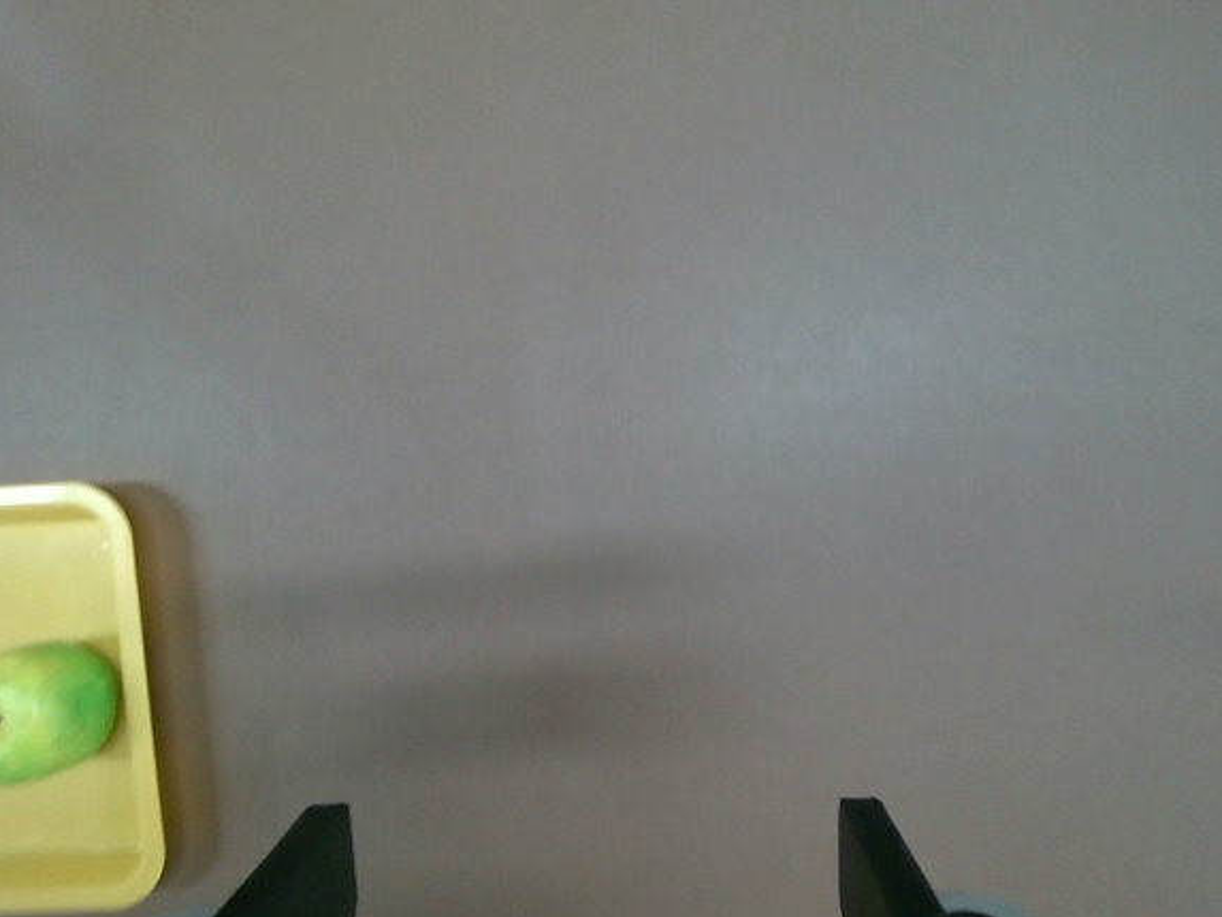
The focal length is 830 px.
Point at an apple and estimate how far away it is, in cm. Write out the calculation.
Pixel: (39, 713)
Endpoints: (42, 642), (42, 777)
Size in the image = 777 − 642 = 135 px
Real size ≈ 7.6 cm
Distance = focal length × real size / size in the image = 830 × 7.6 / 135 = 46.7 cm
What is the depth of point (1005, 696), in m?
0.487
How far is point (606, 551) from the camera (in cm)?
49.4
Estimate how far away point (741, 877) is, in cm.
50.7
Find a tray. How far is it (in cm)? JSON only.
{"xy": [135, 706], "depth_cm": 49.4}
